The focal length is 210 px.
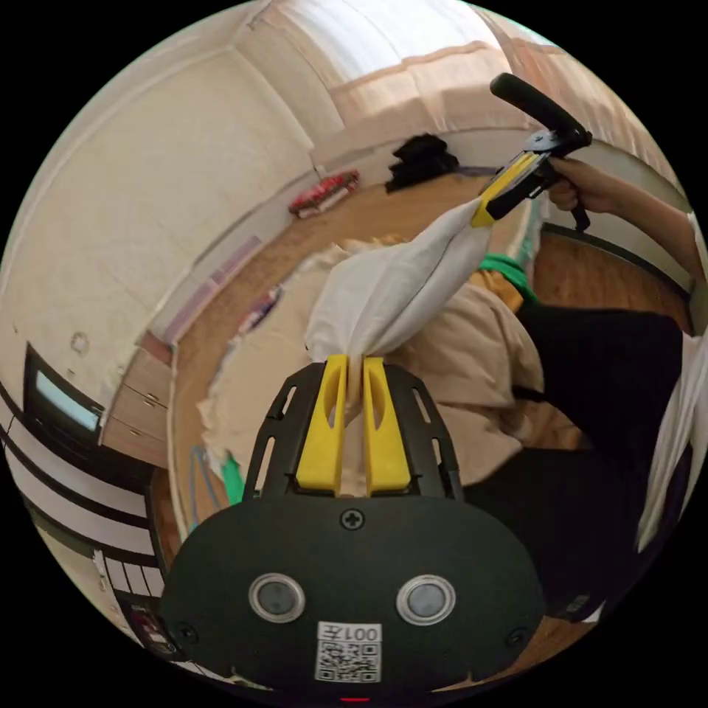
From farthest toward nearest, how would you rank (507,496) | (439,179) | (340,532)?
(439,179) > (507,496) > (340,532)

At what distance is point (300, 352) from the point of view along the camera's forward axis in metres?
0.435

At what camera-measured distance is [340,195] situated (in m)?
1.489

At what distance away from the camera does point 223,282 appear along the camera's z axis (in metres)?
1.603

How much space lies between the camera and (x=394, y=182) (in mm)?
1073

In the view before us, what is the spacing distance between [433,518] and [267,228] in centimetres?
227.0

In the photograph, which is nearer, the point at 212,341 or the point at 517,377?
the point at 517,377

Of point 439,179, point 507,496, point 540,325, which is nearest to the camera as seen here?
point 507,496

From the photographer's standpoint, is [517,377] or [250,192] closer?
[517,377]

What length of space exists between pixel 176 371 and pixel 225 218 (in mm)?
1385

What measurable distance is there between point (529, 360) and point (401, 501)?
314mm

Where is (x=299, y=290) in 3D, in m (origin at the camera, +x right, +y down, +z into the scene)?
(-0.176, -0.208, 0.589)

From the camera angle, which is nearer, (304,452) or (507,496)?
(304,452)

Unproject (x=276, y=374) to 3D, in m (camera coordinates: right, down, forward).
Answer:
(-0.171, 0.030, 0.417)

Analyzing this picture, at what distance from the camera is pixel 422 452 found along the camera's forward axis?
70 millimetres

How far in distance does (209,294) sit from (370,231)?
62.36 inches

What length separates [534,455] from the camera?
18.2cm

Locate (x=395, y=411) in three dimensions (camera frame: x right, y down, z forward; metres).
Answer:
(0.016, 0.022, 0.087)

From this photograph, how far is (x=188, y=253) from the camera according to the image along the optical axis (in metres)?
1.311

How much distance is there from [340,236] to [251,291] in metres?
0.609

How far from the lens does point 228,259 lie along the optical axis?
1566 millimetres

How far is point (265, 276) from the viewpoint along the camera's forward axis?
1.130 meters

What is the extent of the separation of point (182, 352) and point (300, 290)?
1.363 m
